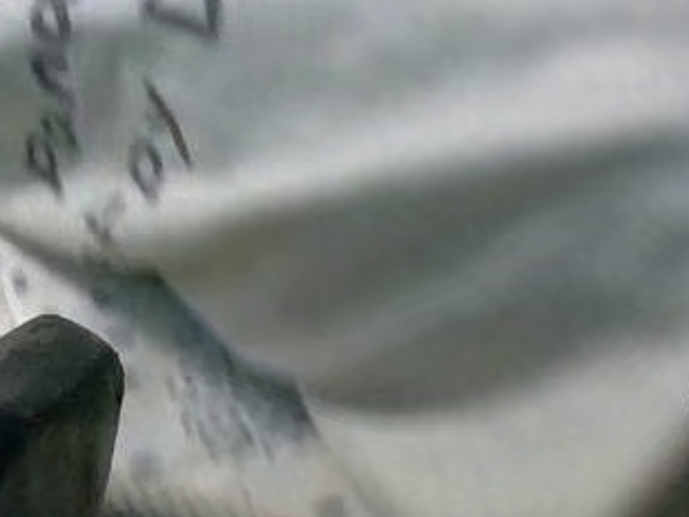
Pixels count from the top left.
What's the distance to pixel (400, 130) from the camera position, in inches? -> approx. 7.6 inches
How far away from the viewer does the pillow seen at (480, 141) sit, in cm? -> approx. 17.9 centimeters
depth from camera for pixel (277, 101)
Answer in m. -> approx. 0.212 meters
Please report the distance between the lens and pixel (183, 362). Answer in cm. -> approx. 27.2 centimeters
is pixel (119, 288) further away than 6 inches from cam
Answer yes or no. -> yes
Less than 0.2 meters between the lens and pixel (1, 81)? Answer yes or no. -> no
